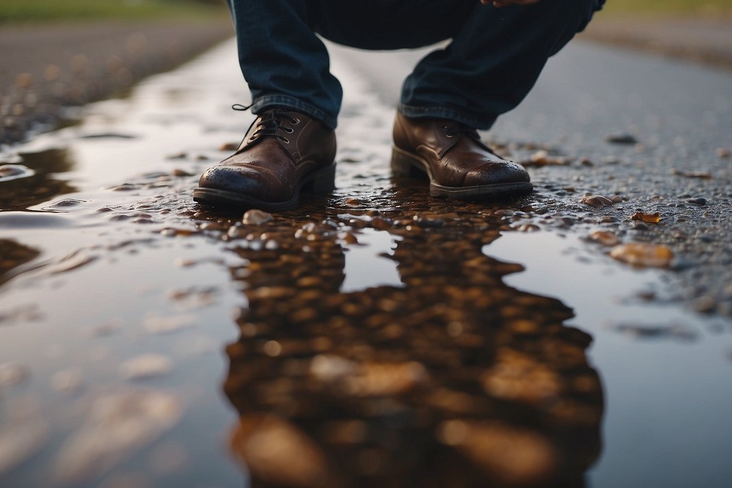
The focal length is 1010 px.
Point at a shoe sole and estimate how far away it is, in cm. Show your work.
Position in the image: (248, 201)
Opposite edges: (195, 201), (334, 184)
Apparent size = √((334 − 195)² + (201 − 184)²) = 140 px
True size ≈ 20.0 cm
Depth = focal length × true size / apparent size = 1010 × 20.0 / 140 = 144.3 cm
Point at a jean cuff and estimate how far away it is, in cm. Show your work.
Position in the image: (448, 115)
Opposite edges: (398, 107), (494, 122)
Apparent size = √((494 − 398)² + (122 − 107)²) = 97 px
True size ≈ 15.7 cm
Depth = focal length × true size / apparent size = 1010 × 15.7 / 97 = 163.5 cm
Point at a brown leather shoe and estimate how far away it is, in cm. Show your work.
Position in the image: (273, 163)
Opposite edges: (197, 200), (334, 135)
Apparent size = √((334 − 197)² + (200 − 135)²) = 152 px
True size ≈ 22.4 cm
Depth = focal length × true size / apparent size = 1010 × 22.4 / 152 = 148.8 cm
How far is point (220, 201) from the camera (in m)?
1.436
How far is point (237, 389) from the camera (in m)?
1.002
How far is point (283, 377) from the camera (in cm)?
101.5
